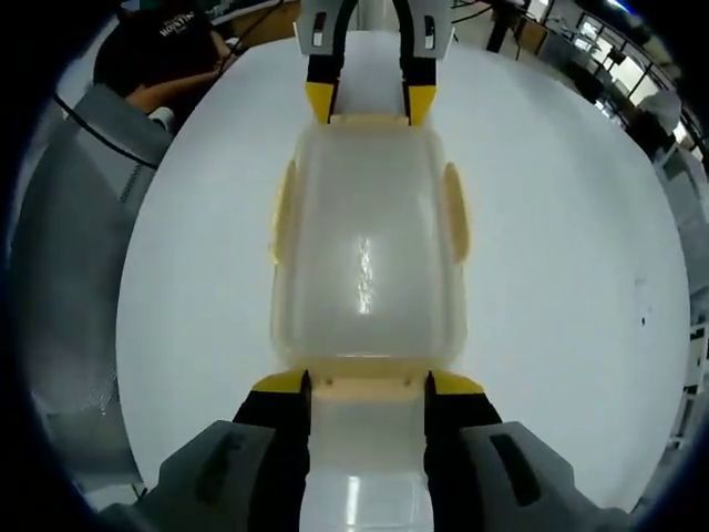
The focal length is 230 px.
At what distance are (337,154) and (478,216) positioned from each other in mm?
112

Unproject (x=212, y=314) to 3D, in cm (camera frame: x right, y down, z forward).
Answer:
(-10.1, 3.0, 13.1)

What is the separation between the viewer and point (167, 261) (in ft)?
0.46

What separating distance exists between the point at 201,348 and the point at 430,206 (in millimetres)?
183

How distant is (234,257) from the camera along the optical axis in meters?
0.14

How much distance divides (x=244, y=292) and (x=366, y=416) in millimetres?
106

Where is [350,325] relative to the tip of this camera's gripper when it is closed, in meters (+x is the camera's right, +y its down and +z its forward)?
(-0.019, -0.024, 0.001)

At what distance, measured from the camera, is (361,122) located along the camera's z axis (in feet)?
0.54

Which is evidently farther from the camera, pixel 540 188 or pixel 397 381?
pixel 540 188

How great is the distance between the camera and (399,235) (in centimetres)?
14.3

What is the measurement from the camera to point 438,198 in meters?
0.15

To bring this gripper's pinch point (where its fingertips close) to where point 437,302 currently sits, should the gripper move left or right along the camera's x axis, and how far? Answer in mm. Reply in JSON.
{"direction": "right", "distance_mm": 31}

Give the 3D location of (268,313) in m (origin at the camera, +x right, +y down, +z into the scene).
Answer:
(-0.057, 0.026, 0.131)

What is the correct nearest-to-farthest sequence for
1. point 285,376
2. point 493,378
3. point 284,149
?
1. point 285,376
2. point 493,378
3. point 284,149

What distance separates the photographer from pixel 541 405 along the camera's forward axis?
111mm

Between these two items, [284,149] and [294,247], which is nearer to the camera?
[294,247]

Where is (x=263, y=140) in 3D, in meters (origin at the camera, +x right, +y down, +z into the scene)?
(-0.088, -0.113, 0.169)

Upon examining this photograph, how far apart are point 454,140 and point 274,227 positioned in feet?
0.53

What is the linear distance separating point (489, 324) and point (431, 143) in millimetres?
142

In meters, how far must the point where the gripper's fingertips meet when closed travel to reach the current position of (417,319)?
0.03

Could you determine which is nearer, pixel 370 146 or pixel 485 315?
pixel 485 315

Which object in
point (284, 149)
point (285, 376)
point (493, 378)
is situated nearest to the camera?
point (285, 376)

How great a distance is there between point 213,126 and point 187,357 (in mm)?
229

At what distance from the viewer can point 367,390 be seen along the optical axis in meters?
0.11

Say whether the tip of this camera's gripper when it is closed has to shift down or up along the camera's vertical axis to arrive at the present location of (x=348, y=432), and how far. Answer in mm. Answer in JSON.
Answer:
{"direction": "down", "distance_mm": 40}

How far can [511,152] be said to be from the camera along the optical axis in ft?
0.55

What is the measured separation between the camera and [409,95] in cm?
13.0
